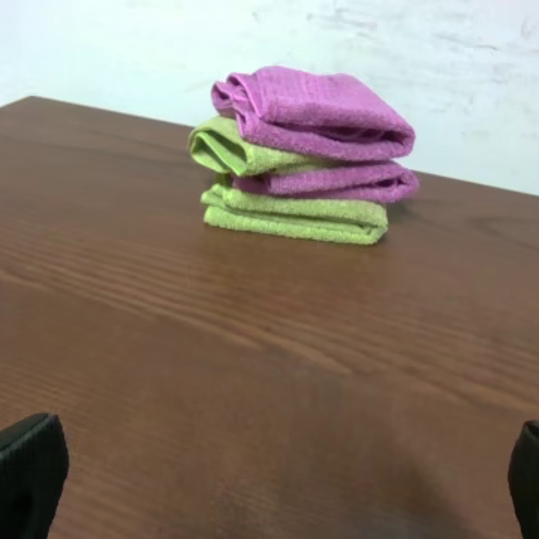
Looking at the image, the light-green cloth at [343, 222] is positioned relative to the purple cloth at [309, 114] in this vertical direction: down.
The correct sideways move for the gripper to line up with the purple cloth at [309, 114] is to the right.
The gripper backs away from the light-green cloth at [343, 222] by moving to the left.
